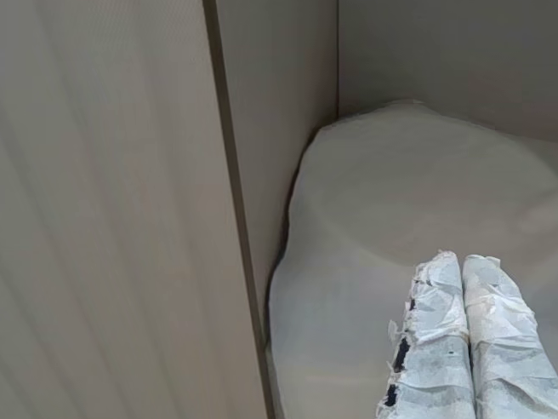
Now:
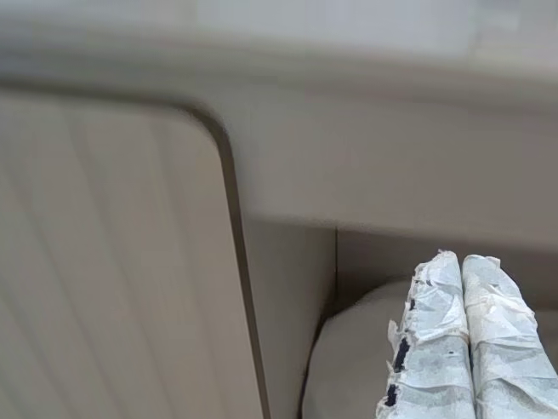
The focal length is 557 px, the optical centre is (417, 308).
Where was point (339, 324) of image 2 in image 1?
[343, 133]
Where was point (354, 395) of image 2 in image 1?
[362, 201]
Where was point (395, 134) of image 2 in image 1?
out of view
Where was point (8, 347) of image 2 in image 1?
out of view
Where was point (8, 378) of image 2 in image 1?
out of view
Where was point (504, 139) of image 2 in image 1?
out of view
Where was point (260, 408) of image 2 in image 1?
[210, 67]
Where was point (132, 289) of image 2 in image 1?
out of view
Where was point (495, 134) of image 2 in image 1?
out of view
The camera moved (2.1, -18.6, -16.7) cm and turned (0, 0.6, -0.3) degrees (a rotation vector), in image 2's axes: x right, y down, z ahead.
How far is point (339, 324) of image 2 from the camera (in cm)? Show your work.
Same point in image 1: (343, 133)
Lens distortion: small
Corrected for the turn = (343, 133) rotated by (0, -0.6, 0.3) degrees = (338, 132)
Shift in y = 132 - 324 = -192 px
Pixels from centre = 132 - 308 = -176 px
Depth = (focal length * move down - pixels from centre * move ahead) / shift = (557 * (-18.6) - (-176) * (-16.7)) / (-192) = (-10360.2 - 2939.2) / (-192) = -13299.4 / (-192) = 69.3 cm
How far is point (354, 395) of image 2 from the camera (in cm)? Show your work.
Same point in image 1: (362, 201)
Lens distortion: small
Corrected for the turn = (362, 201) rotated by (0, -0.6, 0.3) degrees = (357, 201)
Shift in y = 201 - 395 = -194 px
Pixels from centre = 201 - 308 = -107 px
Depth = (focal length * move down - pixels from centre * move ahead) / shift = (557 * (-18.6) - (-107) * (-16.7)) / (-194) = (-10360.2 - 1786.9) / (-194) = -12147.1 / (-194) = 62.6 cm
